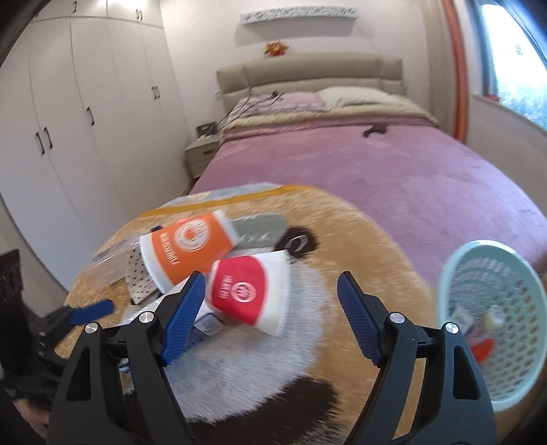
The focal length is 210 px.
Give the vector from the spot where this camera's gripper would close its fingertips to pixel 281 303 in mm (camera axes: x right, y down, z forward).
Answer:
(6, 39, 59)

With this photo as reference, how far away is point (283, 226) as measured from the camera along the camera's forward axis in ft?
0.941

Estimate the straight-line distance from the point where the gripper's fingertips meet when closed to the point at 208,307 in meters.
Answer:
0.088

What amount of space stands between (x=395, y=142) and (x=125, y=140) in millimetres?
1707

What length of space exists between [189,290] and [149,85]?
6.425 feet

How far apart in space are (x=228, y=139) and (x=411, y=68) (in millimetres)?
2111

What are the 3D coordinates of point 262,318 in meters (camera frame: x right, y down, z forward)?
(-0.010, 0.087, 0.177)

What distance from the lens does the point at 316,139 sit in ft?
3.761

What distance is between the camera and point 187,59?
1.558m

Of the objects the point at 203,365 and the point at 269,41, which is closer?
the point at 203,365

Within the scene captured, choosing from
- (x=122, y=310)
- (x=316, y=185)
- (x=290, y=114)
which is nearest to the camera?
(x=122, y=310)

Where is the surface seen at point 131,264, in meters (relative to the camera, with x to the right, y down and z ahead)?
(-0.201, 0.059, 0.245)

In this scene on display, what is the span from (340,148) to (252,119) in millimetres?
699

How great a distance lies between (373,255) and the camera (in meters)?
0.221

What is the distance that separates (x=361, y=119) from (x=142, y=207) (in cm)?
168.9

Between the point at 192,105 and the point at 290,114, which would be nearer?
the point at 290,114

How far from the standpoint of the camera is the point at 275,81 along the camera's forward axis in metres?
1.618

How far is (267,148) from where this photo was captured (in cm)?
113.1

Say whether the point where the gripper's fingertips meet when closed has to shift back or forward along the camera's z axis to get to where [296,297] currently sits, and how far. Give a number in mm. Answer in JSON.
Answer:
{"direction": "forward", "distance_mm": 78}

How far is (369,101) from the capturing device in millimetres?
1287

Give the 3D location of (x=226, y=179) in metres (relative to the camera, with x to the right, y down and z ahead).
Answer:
(-0.207, -0.193, 0.914)

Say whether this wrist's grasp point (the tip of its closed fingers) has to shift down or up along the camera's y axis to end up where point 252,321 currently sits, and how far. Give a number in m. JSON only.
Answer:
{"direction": "down", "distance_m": 0.052}

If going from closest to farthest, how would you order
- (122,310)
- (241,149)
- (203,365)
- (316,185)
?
(203,365), (122,310), (316,185), (241,149)

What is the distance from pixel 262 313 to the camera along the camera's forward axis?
0.179 meters

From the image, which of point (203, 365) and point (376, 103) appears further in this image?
point (376, 103)

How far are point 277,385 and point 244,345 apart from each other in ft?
0.170

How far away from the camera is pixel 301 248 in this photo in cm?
25.5
